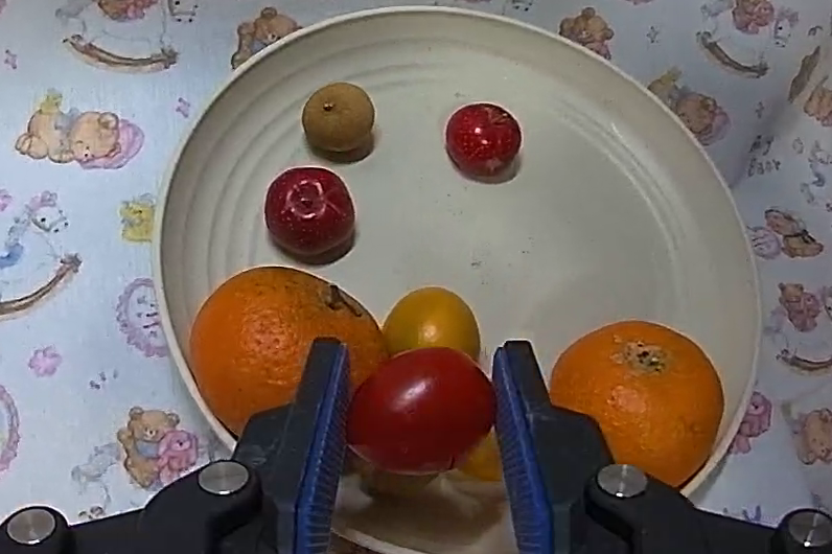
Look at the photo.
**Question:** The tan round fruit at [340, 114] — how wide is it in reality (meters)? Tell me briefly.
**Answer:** The tan round fruit at [340, 114] is roughly 0.024 m across.

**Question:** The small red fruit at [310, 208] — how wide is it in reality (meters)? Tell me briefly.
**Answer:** The small red fruit at [310, 208] is roughly 0.027 m across.

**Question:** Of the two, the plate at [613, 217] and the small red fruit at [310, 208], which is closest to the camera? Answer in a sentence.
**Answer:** Of the plate at [613, 217] and the small red fruit at [310, 208], the lower depth value goes to the small red fruit.

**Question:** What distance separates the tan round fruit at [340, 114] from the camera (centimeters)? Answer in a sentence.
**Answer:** The tan round fruit at [340, 114] is at a depth of 20.8 cm.

